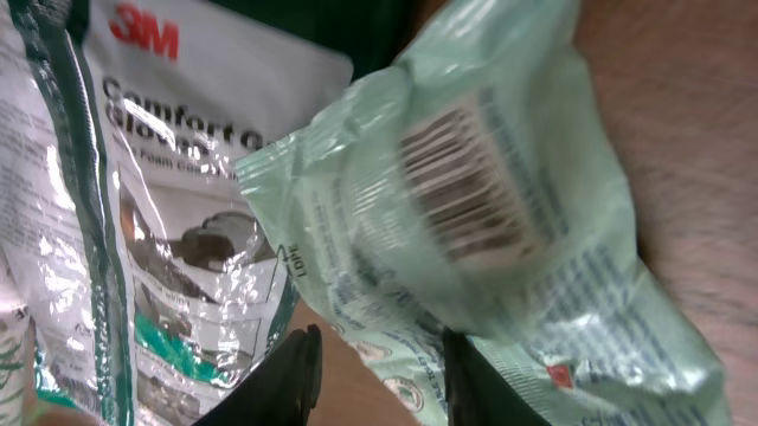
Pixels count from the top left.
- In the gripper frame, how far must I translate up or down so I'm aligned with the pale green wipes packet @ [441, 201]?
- 4.0 centimeters up
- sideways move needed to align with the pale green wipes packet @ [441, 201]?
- 1.3 centimeters to the right
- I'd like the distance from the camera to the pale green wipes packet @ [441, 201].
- roughly 7.8 centimeters
